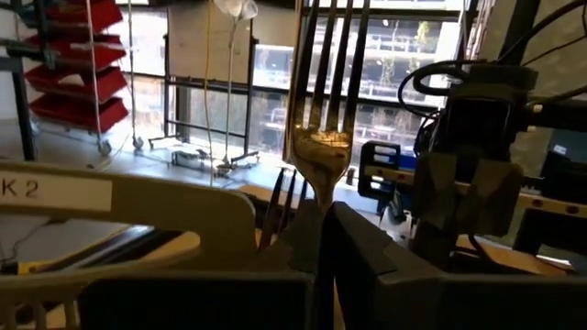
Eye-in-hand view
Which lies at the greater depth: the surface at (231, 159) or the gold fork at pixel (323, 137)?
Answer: Of the surface at (231, 159) and the gold fork at pixel (323, 137), the one with the larger depth is the surface at (231, 159).
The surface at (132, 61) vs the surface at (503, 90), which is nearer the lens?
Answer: Of the surface at (503, 90) and the surface at (132, 61), the one nearer the lens is the surface at (503, 90).
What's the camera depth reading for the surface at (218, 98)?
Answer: The camera is separated from the surface at (218, 98) by 10.9 feet.
